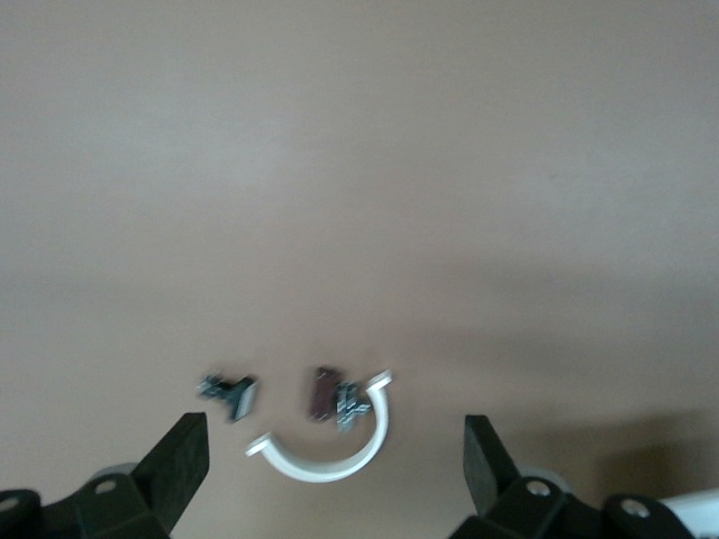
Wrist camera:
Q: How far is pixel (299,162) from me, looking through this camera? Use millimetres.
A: It's 503 millimetres away.
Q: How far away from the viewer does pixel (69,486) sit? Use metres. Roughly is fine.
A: That's 0.57 metres.
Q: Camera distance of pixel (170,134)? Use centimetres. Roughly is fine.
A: Approximately 50 centimetres.
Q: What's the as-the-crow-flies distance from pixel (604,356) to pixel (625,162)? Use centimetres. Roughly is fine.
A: That's roughly 24 centimetres.
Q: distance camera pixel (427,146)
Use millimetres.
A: 500 millimetres from the camera.
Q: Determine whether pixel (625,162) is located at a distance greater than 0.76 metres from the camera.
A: No
